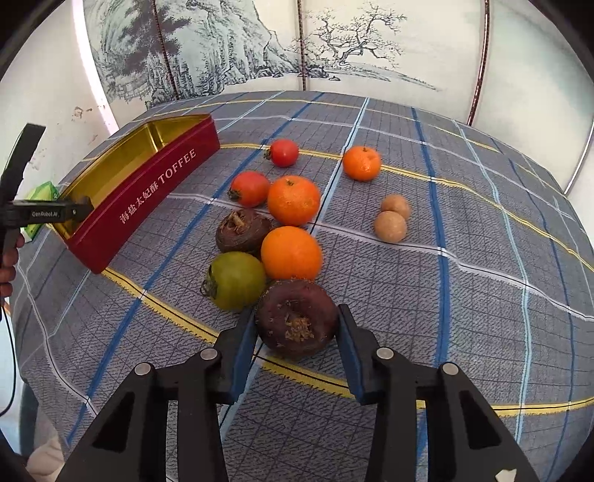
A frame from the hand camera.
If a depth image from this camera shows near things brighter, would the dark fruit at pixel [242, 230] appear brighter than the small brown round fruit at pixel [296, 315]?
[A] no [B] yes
[A] no
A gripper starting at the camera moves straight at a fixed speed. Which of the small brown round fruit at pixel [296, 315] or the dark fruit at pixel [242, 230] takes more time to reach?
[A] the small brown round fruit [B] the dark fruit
[B] the dark fruit
